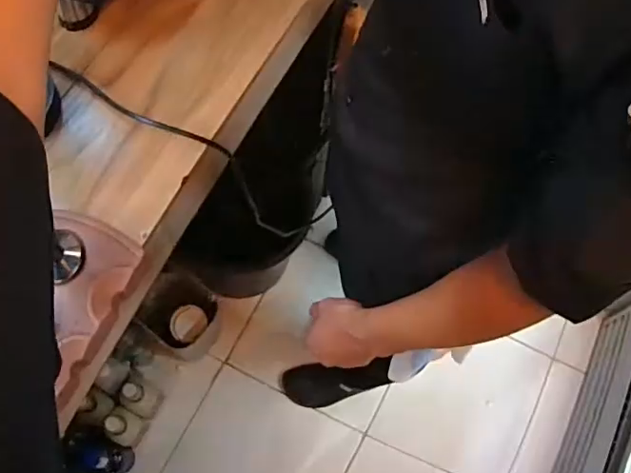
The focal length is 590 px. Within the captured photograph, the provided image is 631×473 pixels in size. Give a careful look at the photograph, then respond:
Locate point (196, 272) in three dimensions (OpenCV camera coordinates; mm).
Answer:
(-296, 91, 1455)

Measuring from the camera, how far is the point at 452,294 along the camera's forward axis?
0.527m

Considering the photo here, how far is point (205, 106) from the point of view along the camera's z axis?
0.684 metres

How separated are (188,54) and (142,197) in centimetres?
20.9

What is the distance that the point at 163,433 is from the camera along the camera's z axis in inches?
52.95

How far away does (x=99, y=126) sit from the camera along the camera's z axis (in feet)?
2.174

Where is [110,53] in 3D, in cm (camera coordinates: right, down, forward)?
(-26.6, -23.8, 70.8)

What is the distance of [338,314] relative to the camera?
0.681m

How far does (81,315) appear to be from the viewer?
571 millimetres

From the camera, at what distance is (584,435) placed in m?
1.317

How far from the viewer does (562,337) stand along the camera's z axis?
5.103ft

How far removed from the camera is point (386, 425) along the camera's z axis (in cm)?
141.7

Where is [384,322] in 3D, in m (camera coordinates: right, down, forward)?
(0.073, 0.091, 0.618)
